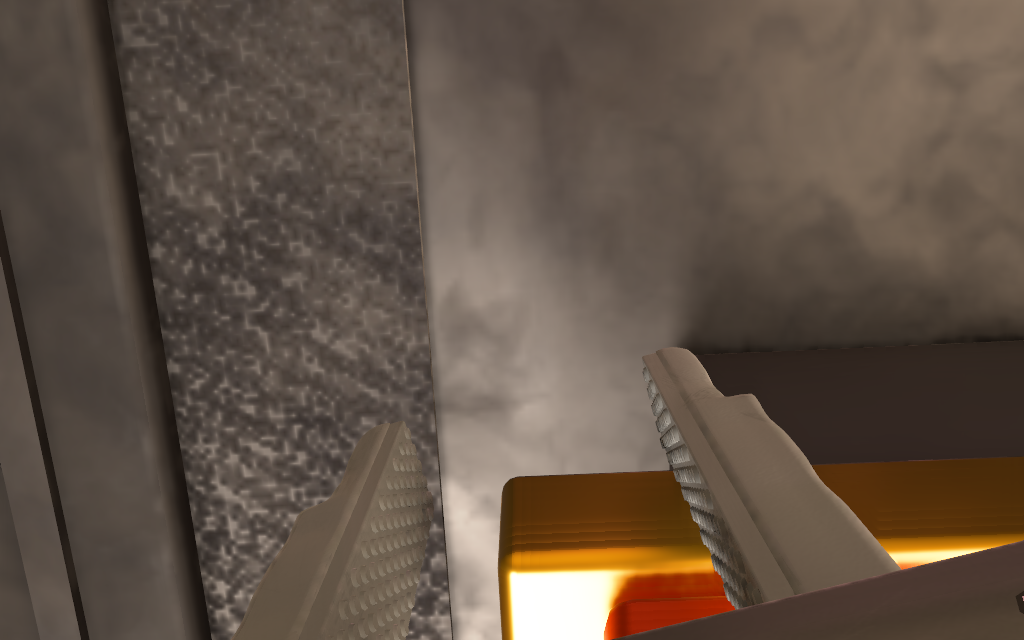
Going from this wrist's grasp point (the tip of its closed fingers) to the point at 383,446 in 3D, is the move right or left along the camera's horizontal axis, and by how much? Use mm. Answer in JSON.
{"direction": "left", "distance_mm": 33}

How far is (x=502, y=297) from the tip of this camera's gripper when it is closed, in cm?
11.9

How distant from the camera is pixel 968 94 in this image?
277 mm

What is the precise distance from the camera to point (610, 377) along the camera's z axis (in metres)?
0.305

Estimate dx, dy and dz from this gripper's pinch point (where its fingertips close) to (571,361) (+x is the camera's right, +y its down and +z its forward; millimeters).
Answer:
(18, -11, 119)

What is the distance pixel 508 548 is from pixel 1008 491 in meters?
0.108

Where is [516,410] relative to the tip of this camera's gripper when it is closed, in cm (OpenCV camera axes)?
(-0.4, 0.9, 12.5)

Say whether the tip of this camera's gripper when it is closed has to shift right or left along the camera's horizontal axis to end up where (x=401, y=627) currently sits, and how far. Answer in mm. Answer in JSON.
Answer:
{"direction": "left", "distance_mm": 25}

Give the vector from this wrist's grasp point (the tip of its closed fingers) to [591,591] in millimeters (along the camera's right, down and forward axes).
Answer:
(10, 26, -31)

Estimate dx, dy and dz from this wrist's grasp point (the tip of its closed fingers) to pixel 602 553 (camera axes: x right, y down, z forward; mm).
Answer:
(12, 19, -31)

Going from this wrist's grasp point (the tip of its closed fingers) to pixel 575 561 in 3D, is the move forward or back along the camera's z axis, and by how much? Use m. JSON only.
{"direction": "back", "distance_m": 0.031}

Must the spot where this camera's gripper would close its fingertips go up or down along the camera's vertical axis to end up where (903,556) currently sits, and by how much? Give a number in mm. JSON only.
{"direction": "down", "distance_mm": 19}

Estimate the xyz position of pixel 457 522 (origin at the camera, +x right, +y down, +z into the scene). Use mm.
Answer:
(-22, 83, 320)

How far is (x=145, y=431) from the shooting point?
0.953ft

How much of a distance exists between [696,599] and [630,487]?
0.033 meters

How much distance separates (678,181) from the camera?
28.6 centimetres

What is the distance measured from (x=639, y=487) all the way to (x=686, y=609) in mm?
36

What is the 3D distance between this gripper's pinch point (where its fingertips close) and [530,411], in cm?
12.5

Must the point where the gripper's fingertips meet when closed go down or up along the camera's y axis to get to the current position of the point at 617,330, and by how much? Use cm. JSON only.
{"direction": "up", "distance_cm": 2.3}

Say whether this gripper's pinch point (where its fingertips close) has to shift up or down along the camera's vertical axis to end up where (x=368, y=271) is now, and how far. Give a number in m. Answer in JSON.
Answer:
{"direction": "up", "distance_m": 0.045}
